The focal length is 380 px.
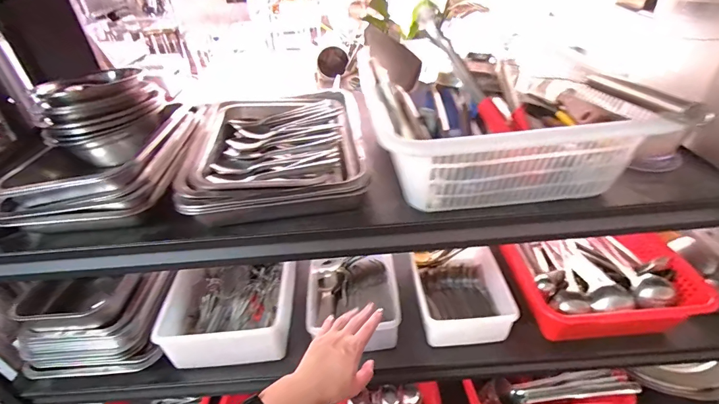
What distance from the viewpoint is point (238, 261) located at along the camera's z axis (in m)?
0.52

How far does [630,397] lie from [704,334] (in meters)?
0.21

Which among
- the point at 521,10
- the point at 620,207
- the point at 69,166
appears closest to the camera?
the point at 620,207

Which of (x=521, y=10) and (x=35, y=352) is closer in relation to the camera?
(x=35, y=352)

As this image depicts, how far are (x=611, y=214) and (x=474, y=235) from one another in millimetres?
179

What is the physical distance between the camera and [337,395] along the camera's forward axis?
52.9 centimetres

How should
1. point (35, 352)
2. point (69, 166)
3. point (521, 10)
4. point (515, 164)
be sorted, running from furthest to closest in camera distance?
point (521, 10) → point (35, 352) → point (69, 166) → point (515, 164)

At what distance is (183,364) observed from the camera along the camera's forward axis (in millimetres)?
697

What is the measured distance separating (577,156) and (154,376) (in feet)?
2.61

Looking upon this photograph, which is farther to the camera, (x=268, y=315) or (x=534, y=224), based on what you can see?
(x=268, y=315)

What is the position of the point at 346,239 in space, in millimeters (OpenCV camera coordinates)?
(-17, 51, 512)

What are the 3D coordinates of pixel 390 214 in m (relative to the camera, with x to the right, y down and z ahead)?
(0.043, 0.017, 0.523)

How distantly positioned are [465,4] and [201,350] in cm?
147.9

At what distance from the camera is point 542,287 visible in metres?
0.69

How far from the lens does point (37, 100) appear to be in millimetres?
534

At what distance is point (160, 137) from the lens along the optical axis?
0.55 metres

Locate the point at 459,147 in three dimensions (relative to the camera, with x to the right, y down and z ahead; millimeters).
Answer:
(108, -59, 411)

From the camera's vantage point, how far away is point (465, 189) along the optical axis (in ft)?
1.52

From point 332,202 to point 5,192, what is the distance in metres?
0.42

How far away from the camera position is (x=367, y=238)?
50.9 cm

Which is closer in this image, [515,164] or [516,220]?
[515,164]

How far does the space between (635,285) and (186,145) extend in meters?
0.82

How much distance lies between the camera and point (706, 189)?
21.67 inches
